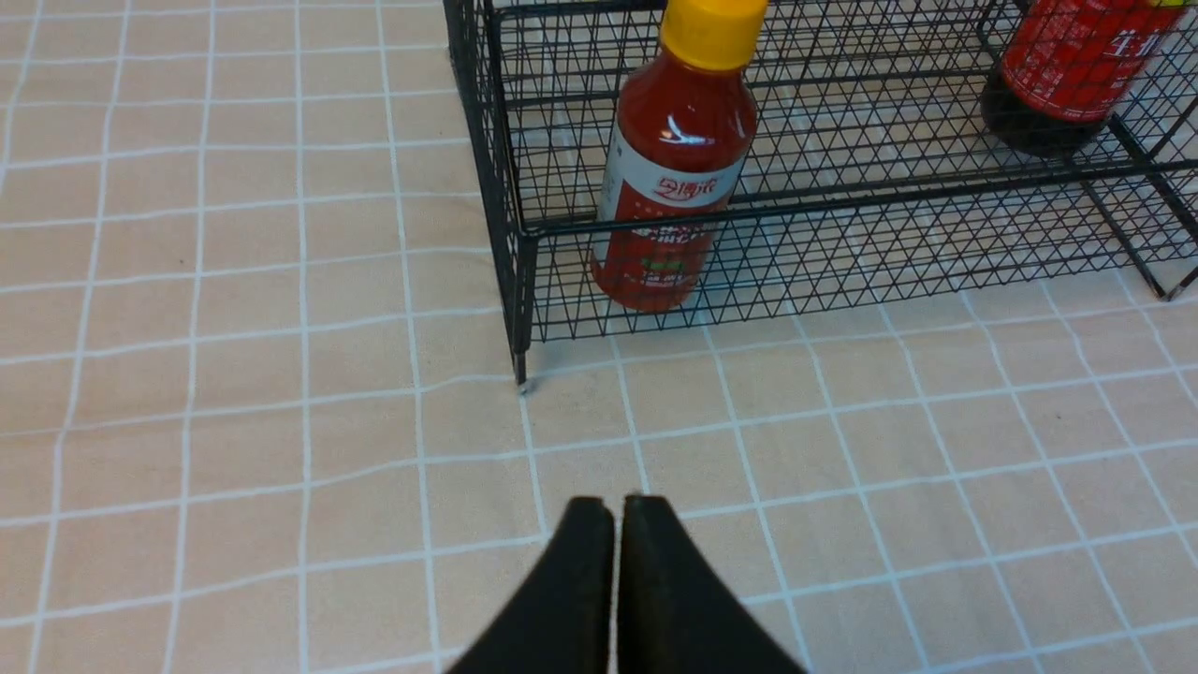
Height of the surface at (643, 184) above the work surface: 11.6 cm
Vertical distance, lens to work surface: 34.5 cm
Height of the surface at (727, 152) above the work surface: 13.4 cm
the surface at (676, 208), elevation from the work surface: 11.0 cm
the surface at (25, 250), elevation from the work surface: 0.0 cm
